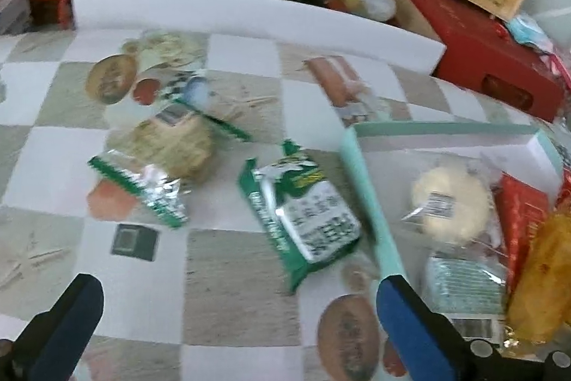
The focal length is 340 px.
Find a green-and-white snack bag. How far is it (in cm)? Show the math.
Location: (310, 225)
Edges: (275, 161), (328, 264)
Apparent size = √((328 - 275)² + (264 - 161)²) = 116 px
Actual size ≈ 6.5 cm
Distance = focal length × actual size / apparent size = 340 × 6.5 / 116 = 19.1 cm
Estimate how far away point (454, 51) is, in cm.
35.4
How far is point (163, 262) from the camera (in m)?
0.175
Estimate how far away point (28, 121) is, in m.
0.209
